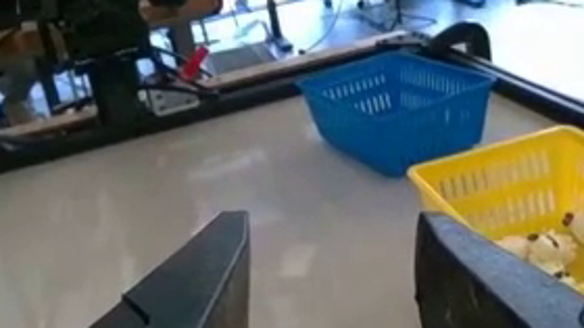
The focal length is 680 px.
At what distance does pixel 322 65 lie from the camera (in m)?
0.849

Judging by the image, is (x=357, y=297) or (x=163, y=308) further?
(x=357, y=297)

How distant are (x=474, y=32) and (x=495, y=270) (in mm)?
792

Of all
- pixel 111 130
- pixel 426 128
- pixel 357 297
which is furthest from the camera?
pixel 111 130

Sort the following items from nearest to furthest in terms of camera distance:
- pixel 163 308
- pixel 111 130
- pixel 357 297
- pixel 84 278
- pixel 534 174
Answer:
pixel 163 308
pixel 357 297
pixel 534 174
pixel 84 278
pixel 111 130

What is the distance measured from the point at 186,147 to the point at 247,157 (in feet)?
0.299

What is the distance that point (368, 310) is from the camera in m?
0.377

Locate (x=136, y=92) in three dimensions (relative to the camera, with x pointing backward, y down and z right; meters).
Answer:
(-0.743, -0.078, -0.171)

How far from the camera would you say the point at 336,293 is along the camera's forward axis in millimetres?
397

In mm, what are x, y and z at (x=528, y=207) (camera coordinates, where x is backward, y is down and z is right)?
(-427, 27, 148)

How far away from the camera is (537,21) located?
3413mm

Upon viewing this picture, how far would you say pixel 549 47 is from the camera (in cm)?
303.8

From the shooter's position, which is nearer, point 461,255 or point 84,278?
point 461,255

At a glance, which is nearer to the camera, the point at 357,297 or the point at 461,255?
the point at 461,255

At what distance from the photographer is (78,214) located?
573 millimetres

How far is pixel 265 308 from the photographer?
0.397 m

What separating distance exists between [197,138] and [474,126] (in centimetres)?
28.6

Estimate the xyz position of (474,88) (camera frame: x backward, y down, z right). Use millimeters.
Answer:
(-531, -59, 143)

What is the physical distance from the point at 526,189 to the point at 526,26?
322.5cm

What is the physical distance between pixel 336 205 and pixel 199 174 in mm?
161

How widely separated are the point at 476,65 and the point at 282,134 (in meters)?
0.233

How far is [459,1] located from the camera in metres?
3.670

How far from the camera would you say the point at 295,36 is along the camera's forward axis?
3301 mm
